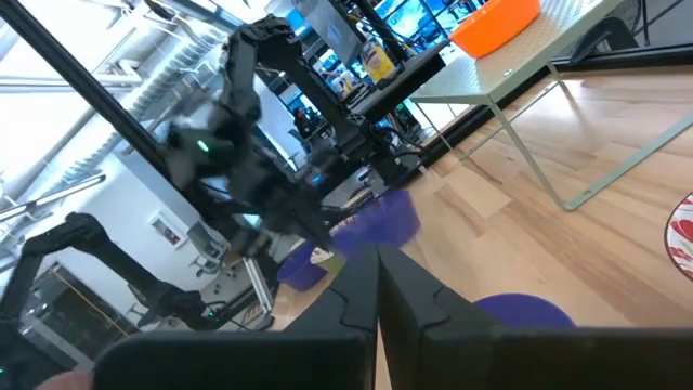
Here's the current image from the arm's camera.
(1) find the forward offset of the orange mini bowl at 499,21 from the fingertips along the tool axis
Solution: About 381mm.
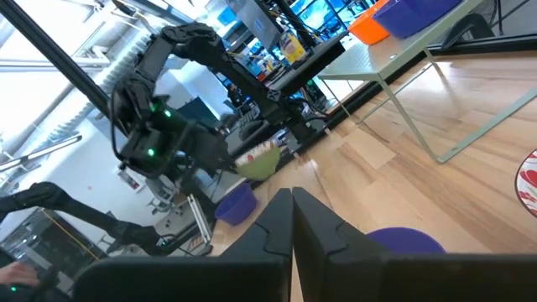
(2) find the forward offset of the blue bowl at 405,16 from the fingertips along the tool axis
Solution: About 287mm.
